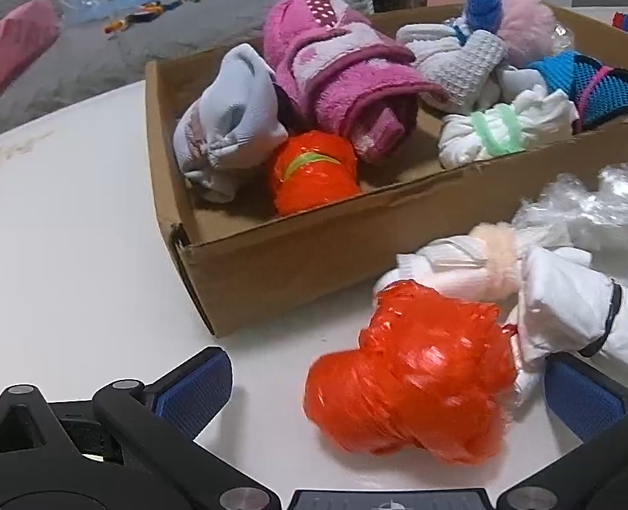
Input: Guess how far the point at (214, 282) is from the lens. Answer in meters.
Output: Roughly 0.160 meters.
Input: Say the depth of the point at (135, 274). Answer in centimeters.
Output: I'd estimate 21.8 centimeters.
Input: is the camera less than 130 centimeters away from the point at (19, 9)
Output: Yes.
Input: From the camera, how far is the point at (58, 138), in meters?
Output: 0.367 meters, roughly.
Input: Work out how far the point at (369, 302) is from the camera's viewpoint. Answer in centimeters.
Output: The point at (369, 302) sits about 18.3 centimeters away.
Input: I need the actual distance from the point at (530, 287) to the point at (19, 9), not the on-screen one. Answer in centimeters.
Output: Somewhere around 114.5 centimeters.
